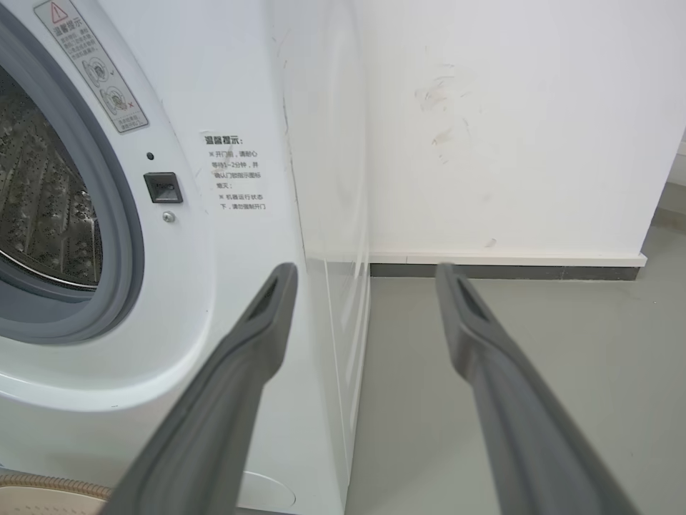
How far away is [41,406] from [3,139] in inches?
16.99

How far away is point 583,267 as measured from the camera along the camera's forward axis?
866mm

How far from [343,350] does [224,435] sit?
0.366 metres

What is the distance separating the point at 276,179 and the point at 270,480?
0.383 metres

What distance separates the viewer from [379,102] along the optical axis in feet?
2.497

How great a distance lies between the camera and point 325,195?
30.8cm

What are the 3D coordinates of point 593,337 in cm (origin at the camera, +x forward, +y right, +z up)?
(72.6, 53.9, -17.1)

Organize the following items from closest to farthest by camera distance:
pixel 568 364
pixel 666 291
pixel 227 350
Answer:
pixel 227 350
pixel 568 364
pixel 666 291

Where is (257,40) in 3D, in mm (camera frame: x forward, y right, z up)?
(178, -43, 110)

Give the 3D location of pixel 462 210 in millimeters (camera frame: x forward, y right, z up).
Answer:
(847, 292, 116)

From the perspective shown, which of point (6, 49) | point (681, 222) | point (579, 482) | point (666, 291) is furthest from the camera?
point (681, 222)

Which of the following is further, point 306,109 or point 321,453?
point 321,453

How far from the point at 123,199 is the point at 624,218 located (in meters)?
0.979

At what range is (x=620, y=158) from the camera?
2.378ft

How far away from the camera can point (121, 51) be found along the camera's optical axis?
20.7cm

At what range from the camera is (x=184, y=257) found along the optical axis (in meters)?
0.284

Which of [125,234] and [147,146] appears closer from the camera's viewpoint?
[147,146]

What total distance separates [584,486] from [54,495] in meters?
0.579

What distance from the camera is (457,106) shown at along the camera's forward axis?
0.735 metres

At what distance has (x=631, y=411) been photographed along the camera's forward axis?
0.571 meters

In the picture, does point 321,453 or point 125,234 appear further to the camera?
point 321,453

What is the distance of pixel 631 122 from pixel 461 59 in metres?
0.380

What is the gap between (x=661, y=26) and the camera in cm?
59.2
